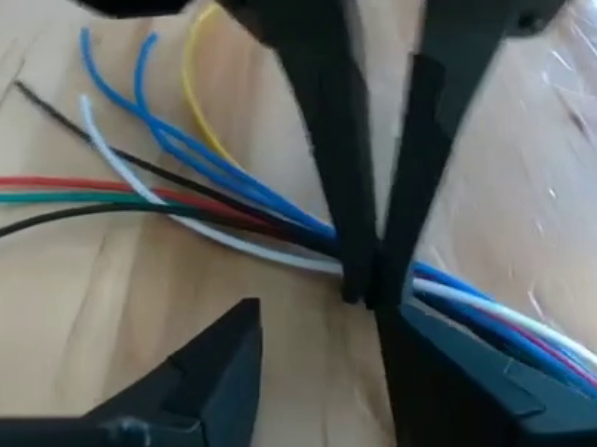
**Question:** distance from camera to the point at (366, 225) (cm)? Number only.
**Answer:** 10.4

**Question:** distance from camera to the point at (74, 242) (cm)? Number only.
**Answer:** 13.3

**Question:** distance from camera to the point at (205, 46) (cm)? Number only.
**Answer:** 19.8

**Question:** distance from camera to the point at (94, 308) (cm)? Number only.
**Answer:** 12.0

**Question:** distance from camera to the point at (240, 184) (cm)? Number only.
**Answer:** 14.9

